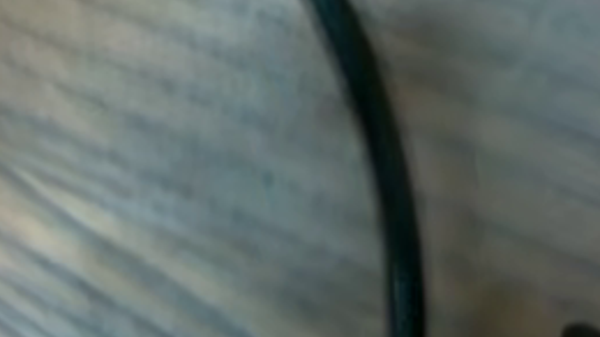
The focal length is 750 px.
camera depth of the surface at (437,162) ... 5.2 inches
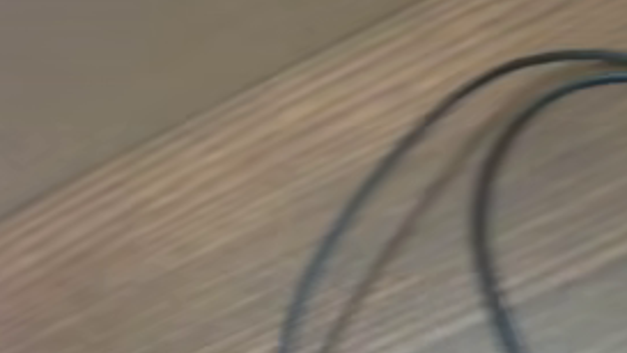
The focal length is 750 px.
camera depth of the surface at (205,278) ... 13.7 inches
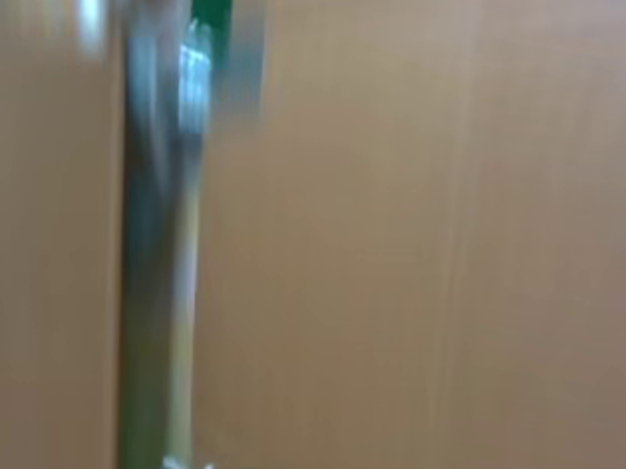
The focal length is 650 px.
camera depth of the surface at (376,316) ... 14.0 inches
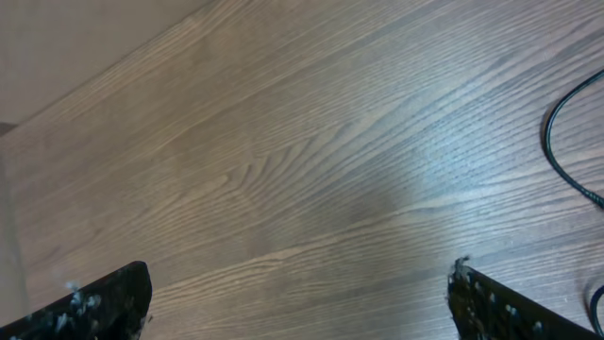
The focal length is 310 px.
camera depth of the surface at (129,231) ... 19.1 inches
